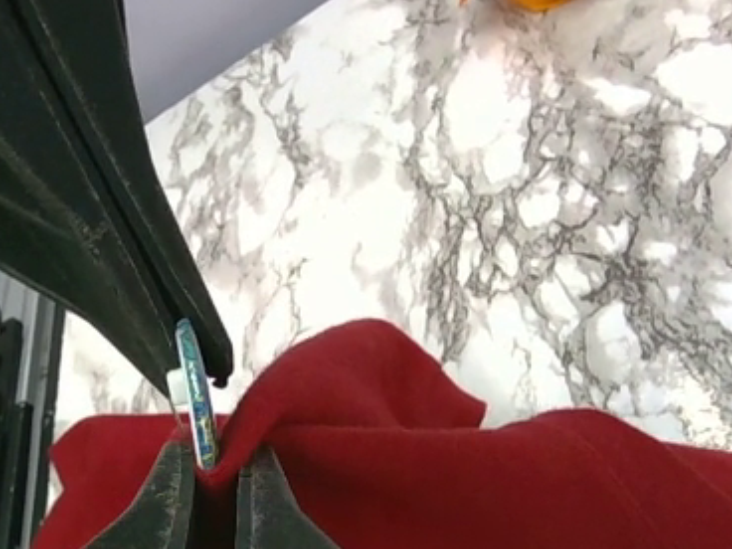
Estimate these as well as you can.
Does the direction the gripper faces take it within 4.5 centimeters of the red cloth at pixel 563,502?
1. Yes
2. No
2
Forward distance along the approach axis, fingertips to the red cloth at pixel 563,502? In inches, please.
0.3 inches
